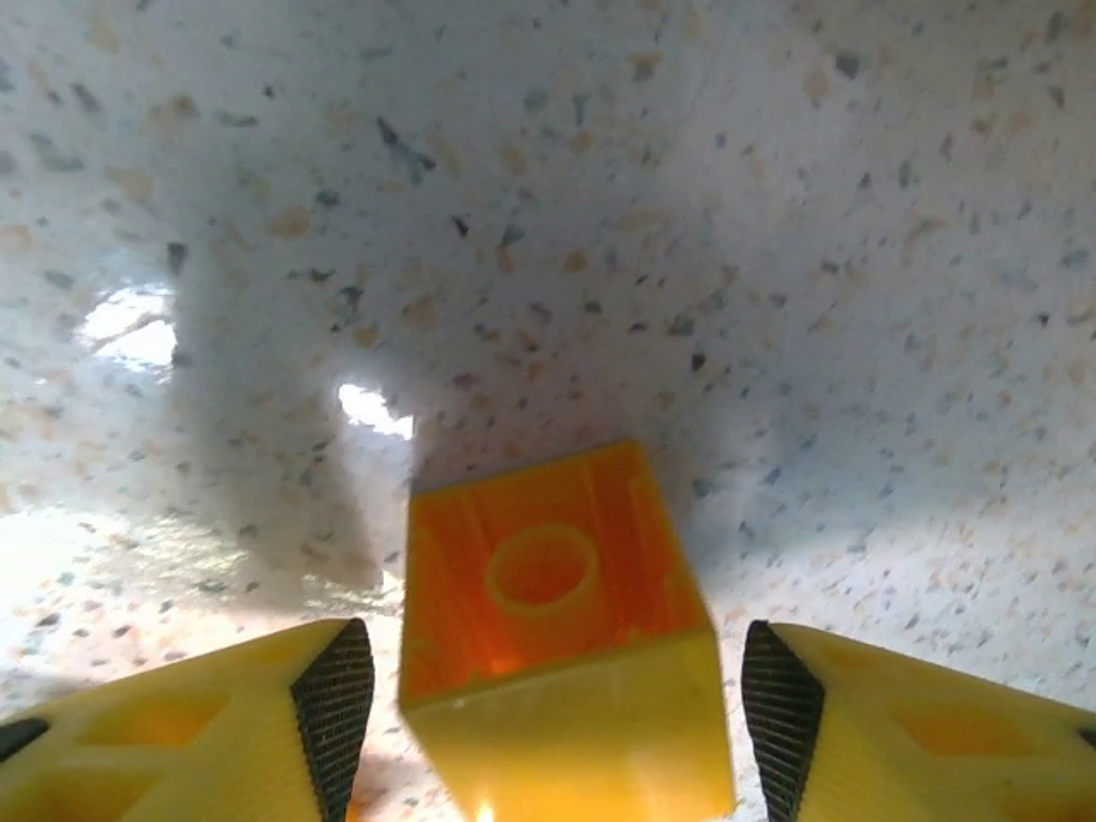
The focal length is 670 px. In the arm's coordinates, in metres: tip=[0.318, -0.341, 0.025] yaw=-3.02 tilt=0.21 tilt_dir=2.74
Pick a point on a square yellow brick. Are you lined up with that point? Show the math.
Square yellow brick: pixel (548, 651)
Going straight down, the gripper lands at: (556, 654)
Offset right in the image ≈ -0.004 m
Offset up in the image ≈ 0.021 m
Image right, in the arm's axes = (cos(yaw), sin(yaw)) = (cos(-3.02), sin(-3.02)) = (-0.993, -0.121)
Image up, in the arm's axes = (-sin(yaw), cos(yaw)) = (0.121, -0.993)
Move = offset right × image right + offset up × image up = -0.004 × (-0.993, -0.121) + 0.021 × (0.121, -0.993) = (0.007, -0.020) m
Target = tip + move = (0.318, -0.341) + (0.007, -0.020) = (0.325, -0.361) m
Distance to move = √(0.007² + (-0.020)²) = 0.021 m
Lined up (within 0.02 m)? 0.021 ≥ 0.02, so no
